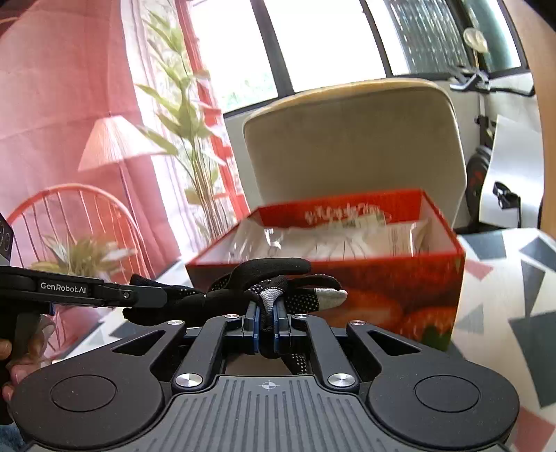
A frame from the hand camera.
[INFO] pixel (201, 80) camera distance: 81 cm.
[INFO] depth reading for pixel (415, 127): 36 cm.
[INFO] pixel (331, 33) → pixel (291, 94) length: 59 cm.
